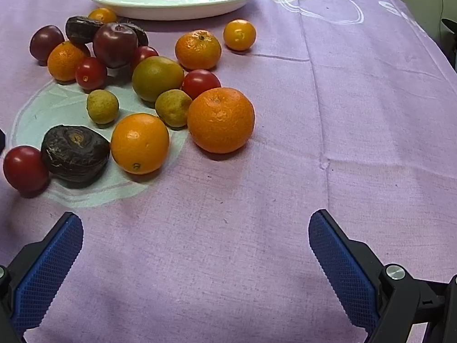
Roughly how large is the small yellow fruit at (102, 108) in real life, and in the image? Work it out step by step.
Real span ≈ 2.6 cm
Opposite edges: (102, 90), (102, 124)
Span in pixels = 124 - 90 = 34 px
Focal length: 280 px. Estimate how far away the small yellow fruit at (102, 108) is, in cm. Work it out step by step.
Depth = focal length × real span / span in pixels = 280 × 2.6 / 34 = 21.4 cm
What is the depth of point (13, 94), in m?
0.236
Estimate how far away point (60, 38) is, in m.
0.265
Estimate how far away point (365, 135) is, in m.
0.205
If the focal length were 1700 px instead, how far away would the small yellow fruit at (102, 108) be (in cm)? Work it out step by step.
Depth = focal length × real span / span in pixels = 1700 × 2.6 / 34 = 130.0 cm
